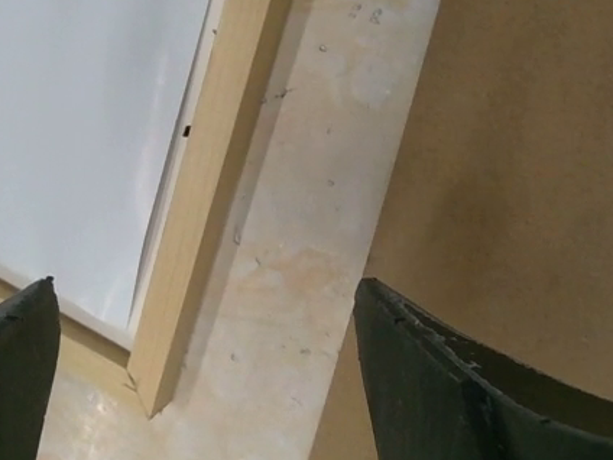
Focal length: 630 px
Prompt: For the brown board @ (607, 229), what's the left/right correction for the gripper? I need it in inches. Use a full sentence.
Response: The off-center distance of the brown board from the gripper centerline is 4.4 in right.

